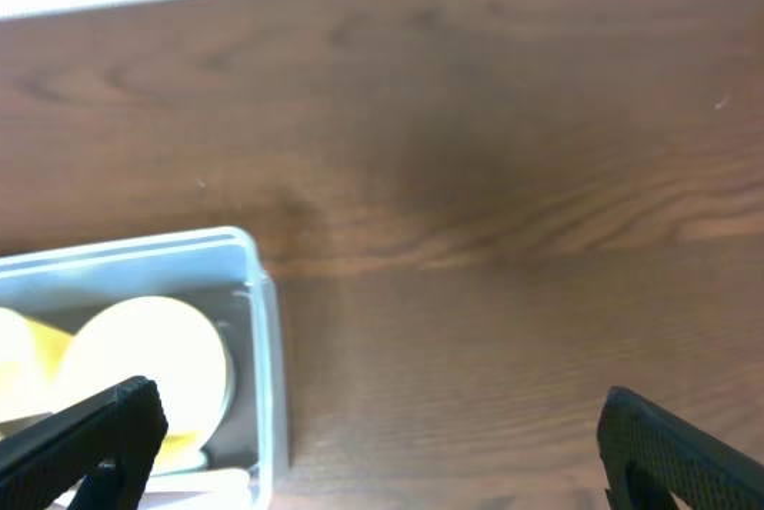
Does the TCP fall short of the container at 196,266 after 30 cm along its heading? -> No
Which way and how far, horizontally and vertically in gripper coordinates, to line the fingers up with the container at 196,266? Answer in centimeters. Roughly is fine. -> 14 left, then 8 down
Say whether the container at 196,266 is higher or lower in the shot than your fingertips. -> Higher
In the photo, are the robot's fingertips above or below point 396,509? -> Above
